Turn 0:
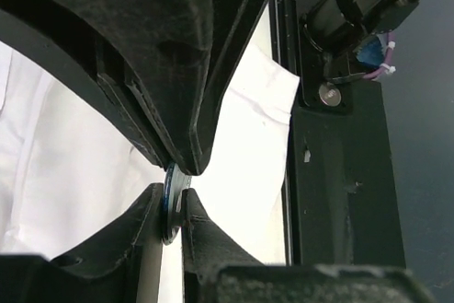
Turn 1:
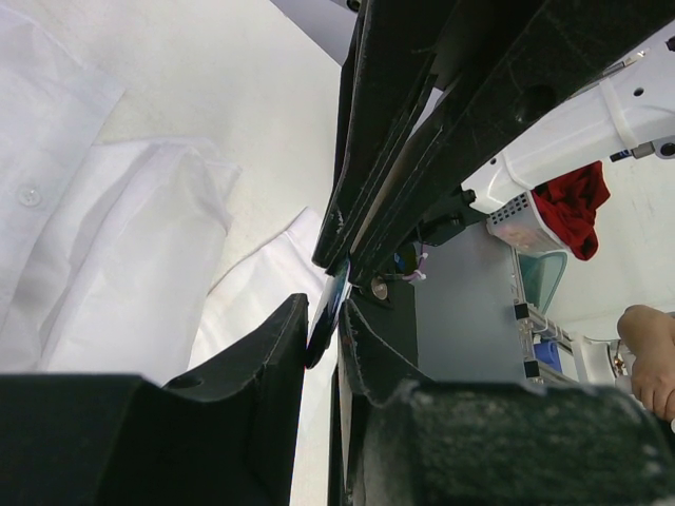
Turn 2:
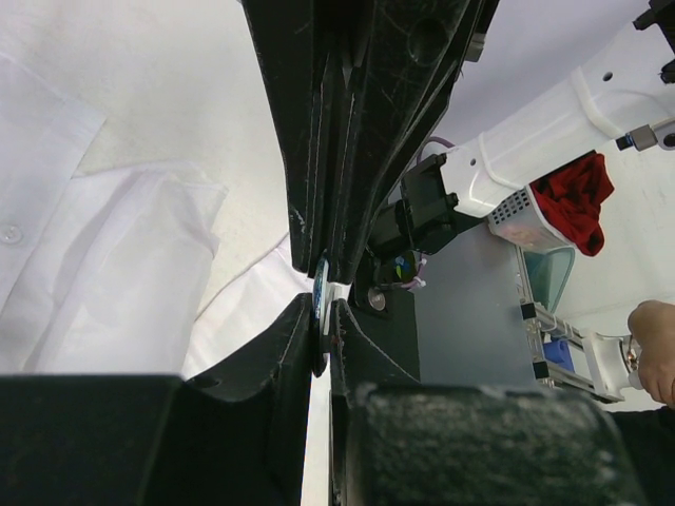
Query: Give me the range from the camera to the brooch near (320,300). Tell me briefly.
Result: Somewhere near 130 mm.
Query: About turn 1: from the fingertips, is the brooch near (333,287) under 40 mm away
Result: Yep
